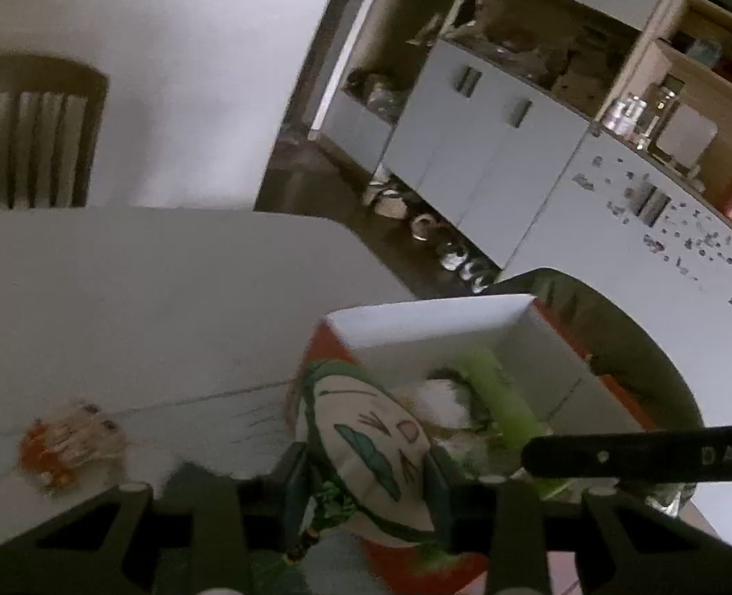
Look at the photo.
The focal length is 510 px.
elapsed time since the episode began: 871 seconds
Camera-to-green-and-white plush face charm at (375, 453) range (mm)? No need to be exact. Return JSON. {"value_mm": 142}
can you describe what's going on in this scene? a gripper is at a pale table, with a green-and-white item with a face on it between its dark fingers. an open box with a few things inside sits just behind, and a small orange-and-white item lies off to the left. in the background there are chairs, white cabinets and some shoes on the floor.
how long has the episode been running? 871 seconds
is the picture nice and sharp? no, it's fairly dim and soft, with a lot of the detail blurred.
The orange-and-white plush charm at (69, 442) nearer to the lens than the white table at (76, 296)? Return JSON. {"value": true}
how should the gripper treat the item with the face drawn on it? hold it with a gentle squeeze so it doesn't get crushed or slip out.
